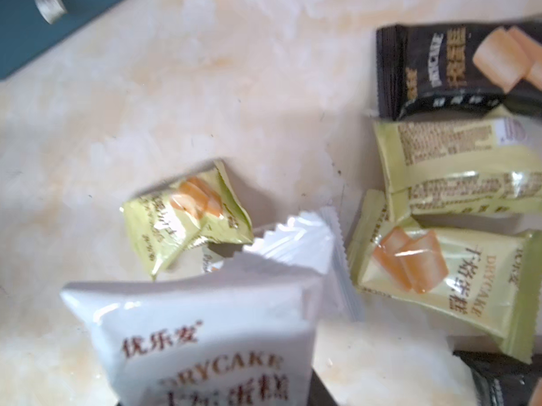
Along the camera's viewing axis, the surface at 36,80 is 21.6 centimeters out.
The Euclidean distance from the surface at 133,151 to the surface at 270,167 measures 9.7 centimeters.
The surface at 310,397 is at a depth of 7.6 centimeters.
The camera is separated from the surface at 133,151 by 19.9 centimeters.
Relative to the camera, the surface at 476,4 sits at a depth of 19.1 centimeters.
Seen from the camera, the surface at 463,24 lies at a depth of 17.1 centimeters.
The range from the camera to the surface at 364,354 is 16.8 centimeters.
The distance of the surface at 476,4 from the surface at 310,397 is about 21.3 centimeters.
